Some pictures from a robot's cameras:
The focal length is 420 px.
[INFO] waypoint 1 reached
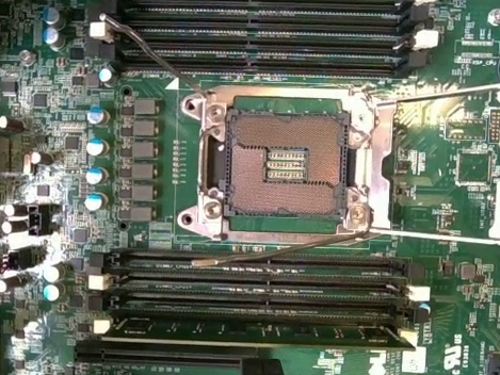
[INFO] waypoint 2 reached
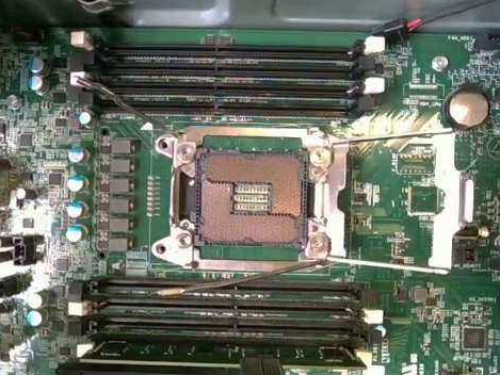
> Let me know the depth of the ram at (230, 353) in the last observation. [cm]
20.3 cm
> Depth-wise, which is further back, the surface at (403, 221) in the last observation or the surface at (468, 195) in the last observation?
The surface at (403, 221) in the last observation
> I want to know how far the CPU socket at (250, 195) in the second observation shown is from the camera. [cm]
22.7 cm
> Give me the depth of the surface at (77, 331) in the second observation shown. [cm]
20.2 cm
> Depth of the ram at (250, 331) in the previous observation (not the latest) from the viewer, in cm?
19.0 cm
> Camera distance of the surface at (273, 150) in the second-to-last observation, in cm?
21.2 cm
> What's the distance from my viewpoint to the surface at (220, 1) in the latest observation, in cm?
21.0 cm
